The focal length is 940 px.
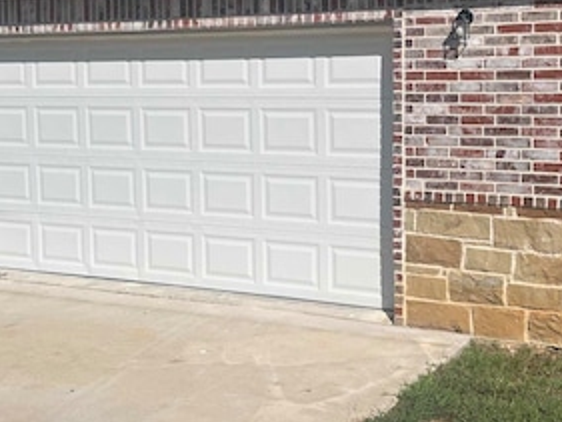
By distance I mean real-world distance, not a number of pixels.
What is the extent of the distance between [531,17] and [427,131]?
1.05 m

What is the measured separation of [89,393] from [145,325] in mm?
1383

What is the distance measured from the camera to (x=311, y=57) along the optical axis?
23.1 ft

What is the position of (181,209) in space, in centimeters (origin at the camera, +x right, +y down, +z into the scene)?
(-83, -2, 780)

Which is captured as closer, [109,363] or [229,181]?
[109,363]

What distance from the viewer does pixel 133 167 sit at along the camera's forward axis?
797 cm

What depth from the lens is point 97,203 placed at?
8198mm

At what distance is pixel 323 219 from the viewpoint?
716 cm

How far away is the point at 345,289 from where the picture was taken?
717 cm

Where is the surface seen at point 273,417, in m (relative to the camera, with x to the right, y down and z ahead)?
(-0.04, 1.09, 5.13)

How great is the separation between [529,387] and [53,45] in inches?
198

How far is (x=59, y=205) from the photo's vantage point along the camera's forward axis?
27.5 ft

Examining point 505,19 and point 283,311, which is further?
point 283,311

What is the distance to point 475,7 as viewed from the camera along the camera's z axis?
6.17m

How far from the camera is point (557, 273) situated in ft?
20.2

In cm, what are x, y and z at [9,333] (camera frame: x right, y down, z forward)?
(-194, 86, 679)

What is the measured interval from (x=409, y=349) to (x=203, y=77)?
2785 mm

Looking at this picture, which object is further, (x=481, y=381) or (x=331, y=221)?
(x=331, y=221)

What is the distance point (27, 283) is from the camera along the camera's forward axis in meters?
8.33

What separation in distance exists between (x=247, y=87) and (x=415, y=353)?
2.50m

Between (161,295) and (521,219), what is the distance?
119 inches
